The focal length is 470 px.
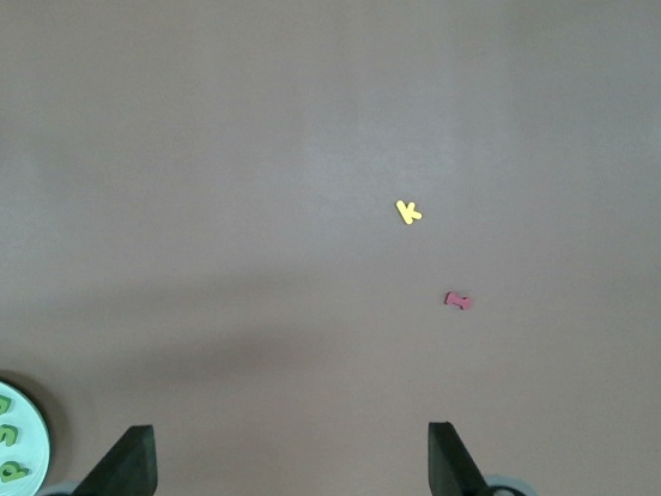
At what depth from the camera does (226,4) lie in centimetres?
58.9

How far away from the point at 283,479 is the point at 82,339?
333mm

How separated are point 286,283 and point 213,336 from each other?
0.396ft

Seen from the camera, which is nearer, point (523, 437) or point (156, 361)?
point (156, 361)

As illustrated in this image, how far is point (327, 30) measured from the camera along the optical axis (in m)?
0.60

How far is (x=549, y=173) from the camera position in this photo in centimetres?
62.8

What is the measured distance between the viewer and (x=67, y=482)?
612mm

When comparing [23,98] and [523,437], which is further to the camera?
[523,437]

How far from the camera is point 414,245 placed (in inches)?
24.49

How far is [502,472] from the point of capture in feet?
2.14

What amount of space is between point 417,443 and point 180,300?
1.253ft

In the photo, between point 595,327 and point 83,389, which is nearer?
point 83,389

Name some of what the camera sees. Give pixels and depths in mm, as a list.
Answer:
- green plate (41, 459): 591 mm
- red letter (458, 298): 625 mm

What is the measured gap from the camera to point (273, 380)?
0.62 meters

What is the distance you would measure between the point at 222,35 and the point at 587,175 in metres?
0.52

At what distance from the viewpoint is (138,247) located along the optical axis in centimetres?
60.0

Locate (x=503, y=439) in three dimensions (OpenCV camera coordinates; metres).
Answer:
(0.245, 0.271, 0.648)

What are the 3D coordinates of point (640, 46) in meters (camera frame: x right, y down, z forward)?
(0.411, -0.268, 0.625)
